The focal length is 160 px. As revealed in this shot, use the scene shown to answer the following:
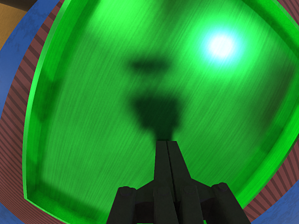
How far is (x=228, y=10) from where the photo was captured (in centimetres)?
8.5

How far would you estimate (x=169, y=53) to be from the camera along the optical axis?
9.5 cm

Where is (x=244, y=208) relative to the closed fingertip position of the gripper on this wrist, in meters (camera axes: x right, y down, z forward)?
(0.110, 0.096, 0.039)

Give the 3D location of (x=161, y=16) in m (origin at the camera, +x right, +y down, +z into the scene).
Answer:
(0.007, -0.062, 0.088)

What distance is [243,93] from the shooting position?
0.102 m

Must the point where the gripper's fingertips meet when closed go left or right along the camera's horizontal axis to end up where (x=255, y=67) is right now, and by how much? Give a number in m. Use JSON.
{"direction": "right", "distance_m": 0.070}

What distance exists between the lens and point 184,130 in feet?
0.361

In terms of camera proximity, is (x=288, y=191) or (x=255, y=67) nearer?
(x=255, y=67)

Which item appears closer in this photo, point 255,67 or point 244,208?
point 255,67

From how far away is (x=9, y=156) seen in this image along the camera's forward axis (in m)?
0.125

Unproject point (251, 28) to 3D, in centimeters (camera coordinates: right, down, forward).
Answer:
(7.7, -6.3, 8.7)

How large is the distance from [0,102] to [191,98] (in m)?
0.182

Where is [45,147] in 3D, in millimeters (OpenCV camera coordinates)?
(-95, 32, 116)

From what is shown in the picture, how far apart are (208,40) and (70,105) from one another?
0.108 m

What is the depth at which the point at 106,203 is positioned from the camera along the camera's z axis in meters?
0.134

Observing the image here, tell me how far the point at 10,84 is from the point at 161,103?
0.141 m

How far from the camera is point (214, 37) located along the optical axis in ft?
0.299

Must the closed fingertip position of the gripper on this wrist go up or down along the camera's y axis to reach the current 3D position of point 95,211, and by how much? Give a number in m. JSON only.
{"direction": "down", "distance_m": 0.080}

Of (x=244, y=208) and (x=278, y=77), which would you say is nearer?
(x=278, y=77)

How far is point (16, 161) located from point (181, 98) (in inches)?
7.39

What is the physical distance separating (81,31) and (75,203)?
16.6cm

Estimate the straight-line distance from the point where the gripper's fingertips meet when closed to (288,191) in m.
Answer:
0.218

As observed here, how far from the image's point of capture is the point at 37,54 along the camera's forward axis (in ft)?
0.315

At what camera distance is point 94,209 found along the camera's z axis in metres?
0.137
